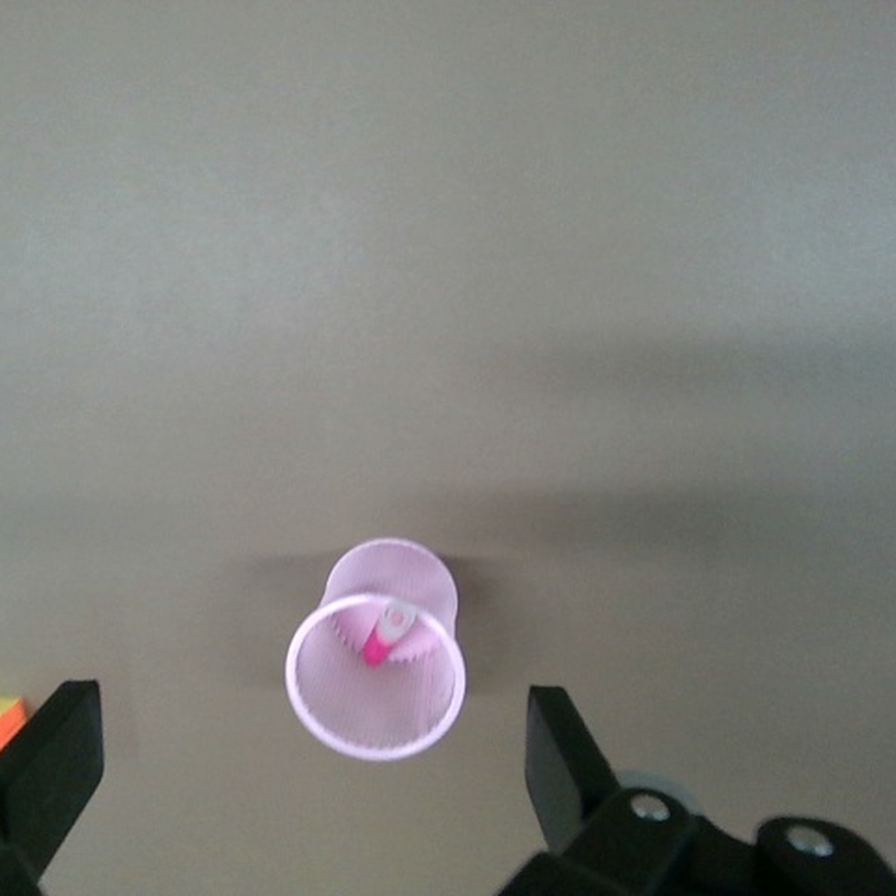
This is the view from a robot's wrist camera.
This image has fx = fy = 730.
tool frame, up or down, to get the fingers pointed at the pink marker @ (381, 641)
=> Down
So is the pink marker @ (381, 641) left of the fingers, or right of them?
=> Right
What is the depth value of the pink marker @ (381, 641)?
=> 44.9 centimetres
